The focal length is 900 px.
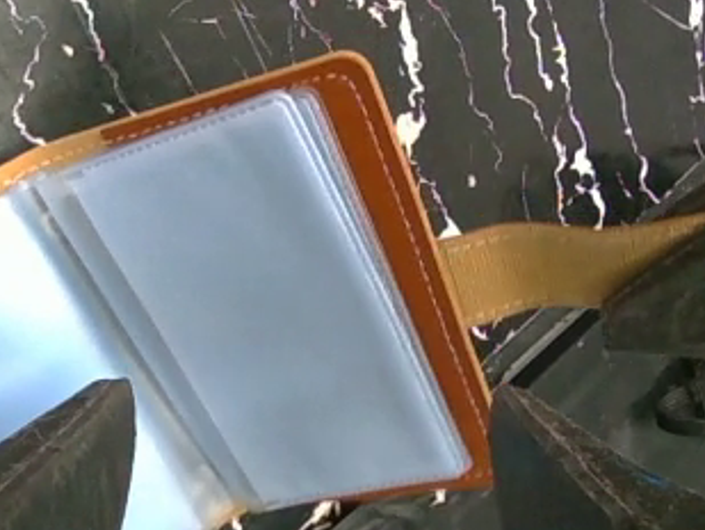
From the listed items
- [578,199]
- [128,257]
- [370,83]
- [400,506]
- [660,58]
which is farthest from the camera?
[660,58]

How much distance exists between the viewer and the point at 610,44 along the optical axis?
1.036ft

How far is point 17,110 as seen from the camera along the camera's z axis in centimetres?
19.0

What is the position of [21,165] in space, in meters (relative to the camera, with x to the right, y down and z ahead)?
(-0.070, -0.021, 0.187)

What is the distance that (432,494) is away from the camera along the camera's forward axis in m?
0.276

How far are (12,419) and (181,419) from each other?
1.49 inches

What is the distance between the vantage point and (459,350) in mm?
183

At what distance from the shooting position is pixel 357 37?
0.808 feet

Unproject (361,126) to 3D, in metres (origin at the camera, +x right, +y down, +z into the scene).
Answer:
(0.002, -0.025, 0.163)

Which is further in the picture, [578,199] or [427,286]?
[578,199]

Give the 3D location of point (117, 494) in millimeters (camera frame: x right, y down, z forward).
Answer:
(-36, 35, 134)

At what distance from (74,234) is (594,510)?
0.424 feet

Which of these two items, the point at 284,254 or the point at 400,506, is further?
the point at 400,506

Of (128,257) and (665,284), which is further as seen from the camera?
(128,257)

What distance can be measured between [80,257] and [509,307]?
90mm

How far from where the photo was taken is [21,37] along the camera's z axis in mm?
190

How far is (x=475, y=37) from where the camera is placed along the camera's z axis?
27.5cm

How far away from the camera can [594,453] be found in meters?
0.110

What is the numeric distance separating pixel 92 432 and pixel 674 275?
102 mm

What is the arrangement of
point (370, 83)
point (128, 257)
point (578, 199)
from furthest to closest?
point (578, 199) > point (128, 257) > point (370, 83)

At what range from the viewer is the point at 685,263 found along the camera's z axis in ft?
0.518

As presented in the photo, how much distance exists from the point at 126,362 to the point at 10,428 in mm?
29

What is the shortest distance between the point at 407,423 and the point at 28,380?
0.265ft
